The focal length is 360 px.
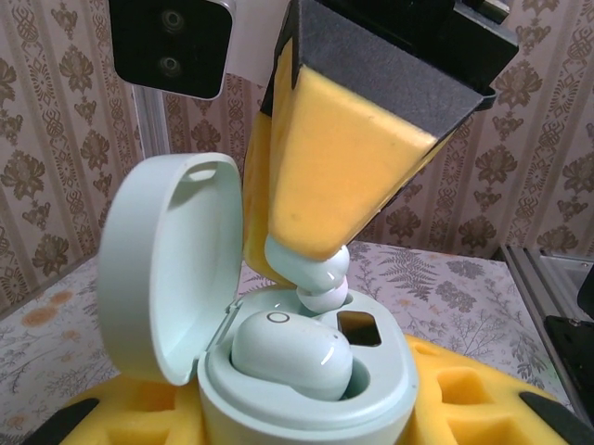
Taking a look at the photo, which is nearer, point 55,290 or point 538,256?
point 55,290

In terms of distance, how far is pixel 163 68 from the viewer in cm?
13.8

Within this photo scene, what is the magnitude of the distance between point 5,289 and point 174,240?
611 millimetres

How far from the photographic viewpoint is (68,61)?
1.869 feet

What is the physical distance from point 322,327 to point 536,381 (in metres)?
0.47

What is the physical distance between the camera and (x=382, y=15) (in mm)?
110

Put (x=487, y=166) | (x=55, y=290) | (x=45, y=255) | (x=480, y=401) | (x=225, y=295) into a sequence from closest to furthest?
1. (x=480, y=401)
2. (x=225, y=295)
3. (x=55, y=290)
4. (x=45, y=255)
5. (x=487, y=166)

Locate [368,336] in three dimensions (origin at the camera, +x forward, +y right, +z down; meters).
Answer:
(0.074, 0.014, 0.023)

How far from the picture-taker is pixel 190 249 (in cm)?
7.9

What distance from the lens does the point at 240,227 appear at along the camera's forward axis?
10.0 cm

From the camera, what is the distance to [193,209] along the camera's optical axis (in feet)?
0.26

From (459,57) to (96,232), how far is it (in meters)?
0.72

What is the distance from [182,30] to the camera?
12.8 cm

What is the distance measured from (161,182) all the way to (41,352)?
508 mm

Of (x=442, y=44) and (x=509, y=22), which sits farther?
(x=509, y=22)

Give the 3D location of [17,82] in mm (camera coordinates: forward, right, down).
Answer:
(498, -394, -195)

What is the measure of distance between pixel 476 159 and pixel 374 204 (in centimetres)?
64.3

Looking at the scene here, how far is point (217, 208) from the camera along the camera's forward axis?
3.55 inches

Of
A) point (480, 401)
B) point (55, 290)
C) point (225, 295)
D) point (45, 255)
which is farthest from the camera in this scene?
point (45, 255)

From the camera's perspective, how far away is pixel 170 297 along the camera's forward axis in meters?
0.07

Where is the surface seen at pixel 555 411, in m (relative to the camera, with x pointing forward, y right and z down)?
(0.058, 0.041, 0.030)

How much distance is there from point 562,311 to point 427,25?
56.7cm
